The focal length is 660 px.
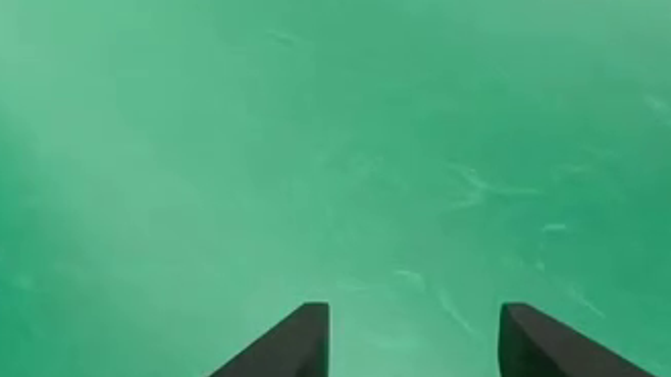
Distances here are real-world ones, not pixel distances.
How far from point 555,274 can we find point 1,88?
0.233m

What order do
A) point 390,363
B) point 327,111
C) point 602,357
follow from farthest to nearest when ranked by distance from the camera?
point 327,111
point 390,363
point 602,357

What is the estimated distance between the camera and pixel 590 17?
0.978 ft

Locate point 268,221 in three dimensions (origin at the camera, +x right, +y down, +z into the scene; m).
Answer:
(-0.024, 0.012, 0.241)

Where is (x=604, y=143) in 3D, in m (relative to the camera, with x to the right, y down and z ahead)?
(0.105, -0.017, 0.258)

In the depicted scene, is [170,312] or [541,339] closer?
[541,339]

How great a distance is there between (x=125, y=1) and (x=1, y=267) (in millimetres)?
139

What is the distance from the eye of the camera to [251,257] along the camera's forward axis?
233 millimetres

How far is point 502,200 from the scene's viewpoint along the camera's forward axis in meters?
0.244

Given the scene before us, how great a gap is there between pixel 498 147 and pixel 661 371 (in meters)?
0.099

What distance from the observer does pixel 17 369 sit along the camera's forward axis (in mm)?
212

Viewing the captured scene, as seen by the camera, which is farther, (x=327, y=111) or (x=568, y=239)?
(x=327, y=111)

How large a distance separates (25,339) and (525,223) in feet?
0.578

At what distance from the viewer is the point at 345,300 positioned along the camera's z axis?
0.223m

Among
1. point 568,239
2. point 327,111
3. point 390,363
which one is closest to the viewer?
point 390,363

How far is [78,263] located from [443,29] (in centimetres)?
18.0

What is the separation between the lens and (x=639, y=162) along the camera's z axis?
253 mm

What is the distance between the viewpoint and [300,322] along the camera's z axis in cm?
9.5

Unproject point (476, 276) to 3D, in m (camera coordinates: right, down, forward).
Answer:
(0.049, 0.030, 0.227)

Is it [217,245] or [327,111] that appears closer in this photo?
[217,245]

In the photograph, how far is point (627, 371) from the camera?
3.04 inches

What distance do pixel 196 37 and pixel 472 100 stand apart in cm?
12.2

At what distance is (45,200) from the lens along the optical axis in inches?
9.75
